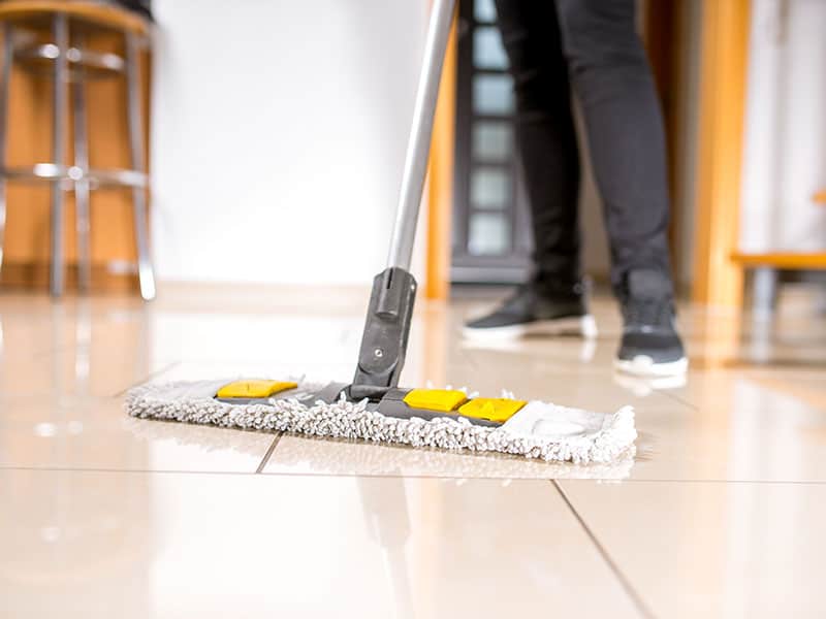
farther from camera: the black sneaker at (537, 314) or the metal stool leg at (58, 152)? the metal stool leg
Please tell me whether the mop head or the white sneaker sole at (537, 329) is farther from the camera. the white sneaker sole
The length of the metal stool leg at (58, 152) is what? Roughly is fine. 0.7 m
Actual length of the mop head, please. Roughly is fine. 0.5 m
